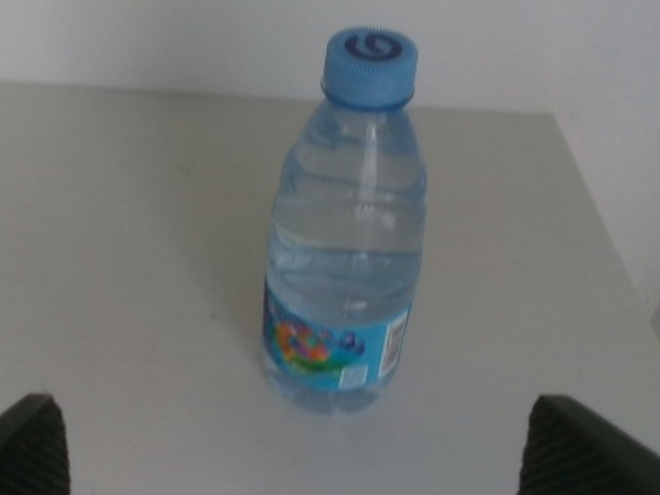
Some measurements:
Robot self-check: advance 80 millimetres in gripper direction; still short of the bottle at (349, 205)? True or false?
true

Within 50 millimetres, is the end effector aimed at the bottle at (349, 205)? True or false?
true

